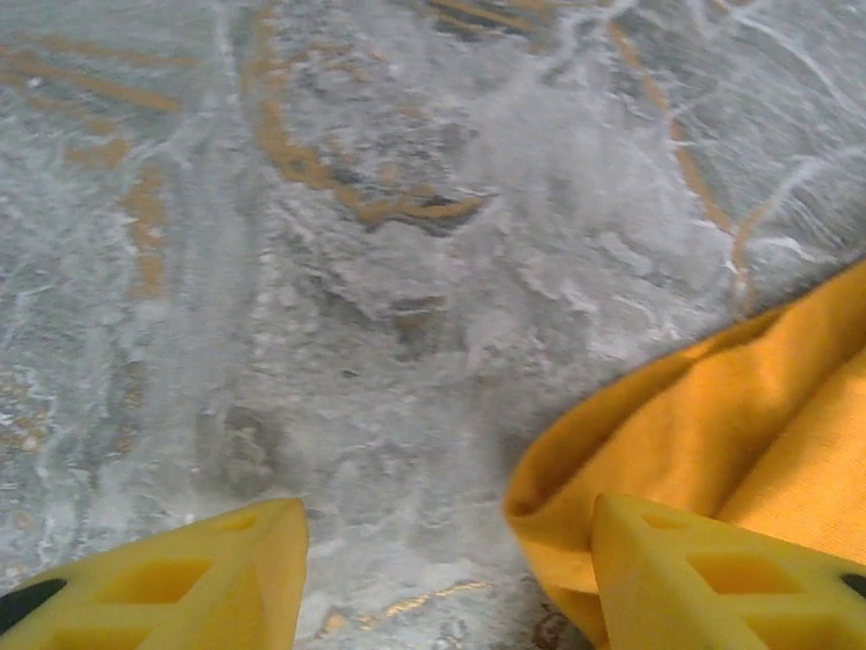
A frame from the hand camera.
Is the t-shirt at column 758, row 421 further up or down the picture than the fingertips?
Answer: The t-shirt at column 758, row 421 is further up in the picture.
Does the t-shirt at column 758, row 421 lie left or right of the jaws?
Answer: Hmm, right.
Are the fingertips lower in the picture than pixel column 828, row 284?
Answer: Yes.
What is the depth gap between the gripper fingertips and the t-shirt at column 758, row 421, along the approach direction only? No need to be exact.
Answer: It's 2 centimeters.
